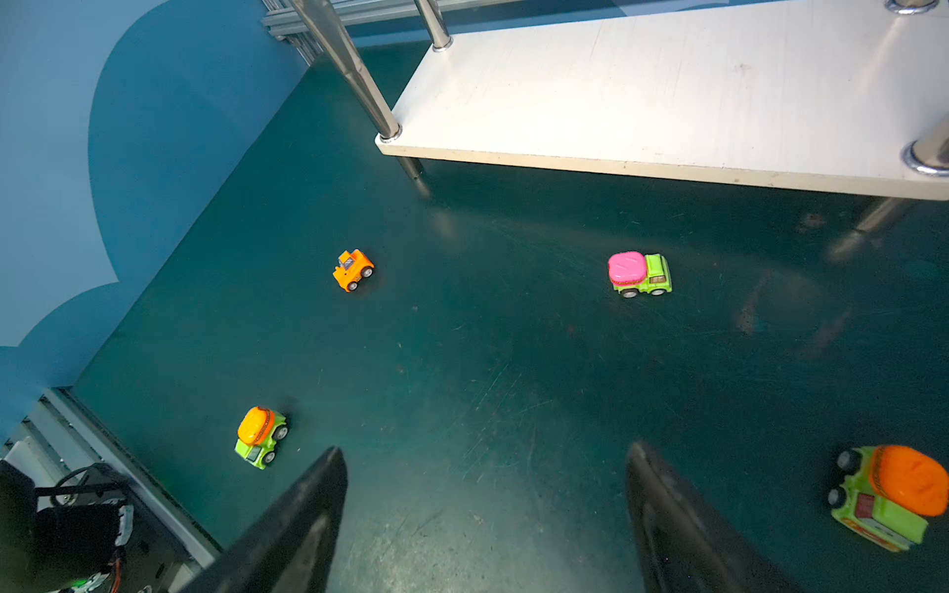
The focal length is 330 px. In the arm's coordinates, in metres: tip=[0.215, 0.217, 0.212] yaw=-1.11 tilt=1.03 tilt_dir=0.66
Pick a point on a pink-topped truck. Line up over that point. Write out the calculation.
Pink-topped truck: at (640, 275)
Spot straight below the gripper: (551, 473)
Offset right in the image ≈ 0.092 m
Offset up in the image ≈ 0.133 m
Image right, in the arm's axes = (cos(yaw), sin(yaw)) = (cos(-1.11), sin(-1.11)) = (0.445, -0.896)
Image up, in the arm's axes = (-sin(yaw), cos(yaw)) = (0.896, 0.445)
Move = offset right × image right + offset up × image up = 0.092 × (0.445, -0.896) + 0.133 × (0.896, 0.445) = (0.160, -0.023) m
New position = tip + move = (0.215, 0.217) + (0.160, -0.023) = (0.375, 0.194) m
Length of the move = √(0.160² + (-0.023)²) = 0.162 m
Lined up to begin with (within 0.02 m)? 0.162 ≥ 0.02, so no
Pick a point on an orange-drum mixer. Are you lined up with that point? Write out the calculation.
Orange-drum mixer: at (259, 436)
Spot straight below the gripper: (551, 473)
Offset right in the image ≈ -0.274 m
Offset up in the image ≈ 0.031 m
Image right, in the arm's axes = (cos(yaw), sin(yaw)) = (cos(-1.11), sin(-1.11)) = (0.445, -0.896)
Image up, in the arm's axes = (-sin(yaw), cos(yaw)) = (0.896, 0.445)
Move = offset right × image right + offset up × image up = -0.274 × (0.445, -0.896) + 0.031 × (0.896, 0.445) = (-0.094, 0.259) m
New position = tip + move = (0.215, 0.217) + (-0.094, 0.259) = (0.121, 0.476) m
Length of the move = √((-0.094)² + 0.259²) = 0.276 m
Lined up (within 0.02 m)? 0.276 ≥ 0.02, so no
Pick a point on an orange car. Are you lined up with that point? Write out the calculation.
Orange car: at (353, 270)
Spot straight below the gripper: (551, 473)
Offset right in the image ≈ -0.203 m
Offset up in the image ≈ 0.196 m
Image right, in the arm's axes = (cos(yaw), sin(yaw)) = (cos(-1.11), sin(-1.11)) = (0.445, -0.896)
Image up, in the arm's axes = (-sin(yaw), cos(yaw)) = (0.896, 0.445)
Move = offset right × image right + offset up × image up = -0.203 × (0.445, -0.896) + 0.196 × (0.896, 0.445) = (0.085, 0.269) m
New position = tip + move = (0.215, 0.217) + (0.085, 0.269) = (0.300, 0.486) m
Length of the move = √(0.085² + 0.269²) = 0.282 m
Lined up (within 0.02 m)? 0.282 ≥ 0.02, so no
